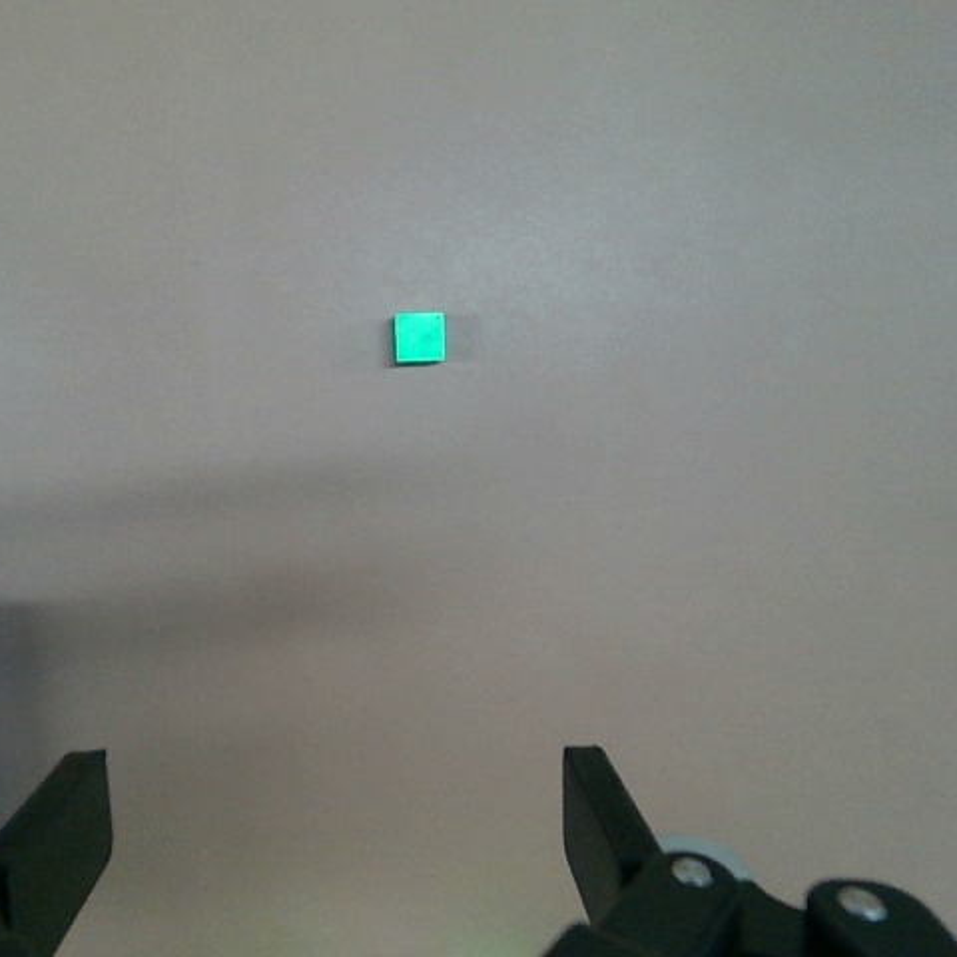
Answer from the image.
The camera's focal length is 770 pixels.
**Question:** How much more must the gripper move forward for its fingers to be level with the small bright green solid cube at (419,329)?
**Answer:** 41.2 cm

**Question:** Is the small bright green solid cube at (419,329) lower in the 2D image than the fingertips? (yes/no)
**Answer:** no

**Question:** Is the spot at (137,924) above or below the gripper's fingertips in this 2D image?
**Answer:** below

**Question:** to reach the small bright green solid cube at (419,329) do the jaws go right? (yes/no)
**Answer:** yes

